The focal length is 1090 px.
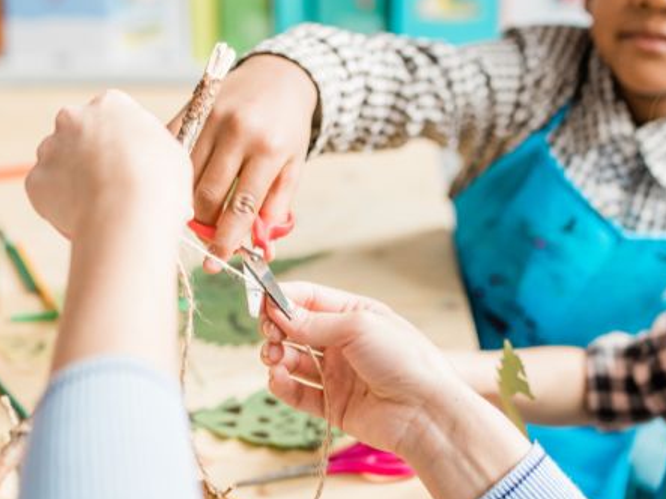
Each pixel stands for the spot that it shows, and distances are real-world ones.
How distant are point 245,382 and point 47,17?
1716 millimetres

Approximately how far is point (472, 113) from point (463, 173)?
6.4 inches

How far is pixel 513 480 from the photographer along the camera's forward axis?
69 centimetres

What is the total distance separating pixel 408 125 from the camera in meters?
1.09

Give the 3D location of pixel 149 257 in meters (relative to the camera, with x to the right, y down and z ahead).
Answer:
(-0.09, 0.00, 0.53)

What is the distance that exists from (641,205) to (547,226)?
0.09 meters

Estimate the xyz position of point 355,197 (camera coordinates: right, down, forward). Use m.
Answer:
(0.03, -0.06, 1.28)

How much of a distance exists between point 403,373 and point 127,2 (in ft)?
6.23

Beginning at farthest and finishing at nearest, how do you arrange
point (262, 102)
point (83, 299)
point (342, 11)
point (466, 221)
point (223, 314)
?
point (342, 11)
point (466, 221)
point (223, 314)
point (262, 102)
point (83, 299)

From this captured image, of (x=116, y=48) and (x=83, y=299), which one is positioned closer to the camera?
(x=83, y=299)

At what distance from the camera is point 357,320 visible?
737mm

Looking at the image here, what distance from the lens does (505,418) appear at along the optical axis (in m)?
0.73

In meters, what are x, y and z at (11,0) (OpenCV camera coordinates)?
(-0.72, -0.56, 2.40)

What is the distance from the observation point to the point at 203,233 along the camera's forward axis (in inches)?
30.3

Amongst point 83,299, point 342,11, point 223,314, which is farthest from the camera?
point 342,11

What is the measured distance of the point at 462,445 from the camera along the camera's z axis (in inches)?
28.1

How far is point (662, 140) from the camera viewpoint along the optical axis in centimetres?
114

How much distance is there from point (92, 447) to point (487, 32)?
6.97 feet

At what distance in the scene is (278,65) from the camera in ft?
3.02

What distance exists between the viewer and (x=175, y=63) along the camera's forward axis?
249 centimetres

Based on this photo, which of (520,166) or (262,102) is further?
(520,166)

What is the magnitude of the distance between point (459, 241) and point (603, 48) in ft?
0.83

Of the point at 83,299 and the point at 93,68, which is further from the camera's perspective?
the point at 93,68
